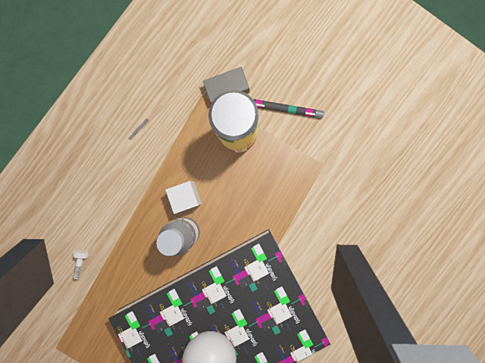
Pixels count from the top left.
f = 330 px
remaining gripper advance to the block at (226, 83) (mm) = 371
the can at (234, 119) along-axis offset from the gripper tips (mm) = 239
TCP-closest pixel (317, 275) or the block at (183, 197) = block at (183, 197)
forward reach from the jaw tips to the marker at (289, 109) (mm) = 367
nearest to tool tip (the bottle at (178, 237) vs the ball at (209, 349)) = bottle
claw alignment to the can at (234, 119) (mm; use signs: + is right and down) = (9, -11)
